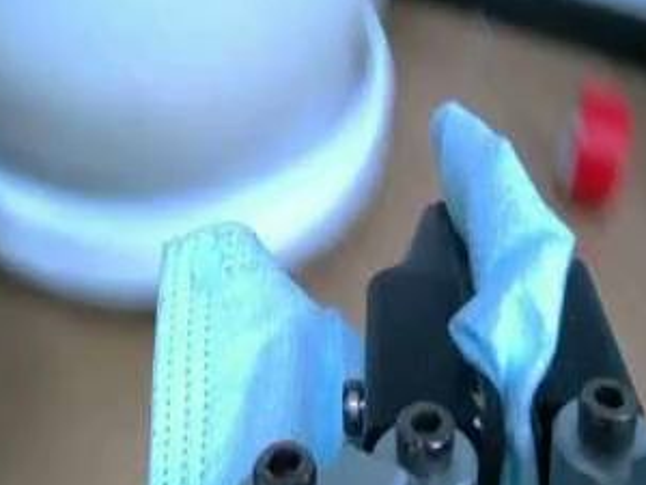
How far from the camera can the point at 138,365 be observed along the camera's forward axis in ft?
1.773

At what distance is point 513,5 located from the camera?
0.858m

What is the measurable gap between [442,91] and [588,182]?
7.51 inches

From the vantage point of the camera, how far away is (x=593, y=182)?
64.7 centimetres

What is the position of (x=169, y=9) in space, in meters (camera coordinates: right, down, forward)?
(-0.086, -0.100, 0.409)

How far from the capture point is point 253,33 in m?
0.436

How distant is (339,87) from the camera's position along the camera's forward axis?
531 mm

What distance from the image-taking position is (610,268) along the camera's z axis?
62.7 cm

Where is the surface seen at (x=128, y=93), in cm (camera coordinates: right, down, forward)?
(-11.7, -6.8, 43.9)

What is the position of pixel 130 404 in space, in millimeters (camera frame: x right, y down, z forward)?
(-138, 88, 522)

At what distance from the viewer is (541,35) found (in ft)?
2.822

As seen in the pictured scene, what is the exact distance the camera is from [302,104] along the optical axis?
1.625 ft

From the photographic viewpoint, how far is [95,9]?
1.326ft

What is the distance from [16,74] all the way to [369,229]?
0.308 metres
